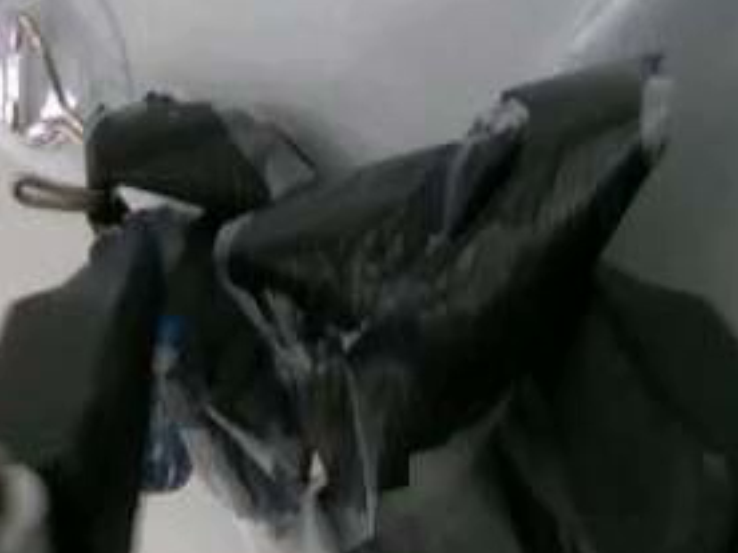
the spot at (145,185) vs the spot at (731,487), which is further away
Options: the spot at (731,487) | the spot at (145,185)
the spot at (145,185)
What is the depth value of the spot at (36,316)?
Options: 71 mm | 147 mm | 103 mm
103 mm
I want the one farther from the camera, the spot at (466,92) or the spot at (619,482).
Options: the spot at (466,92) | the spot at (619,482)
the spot at (466,92)
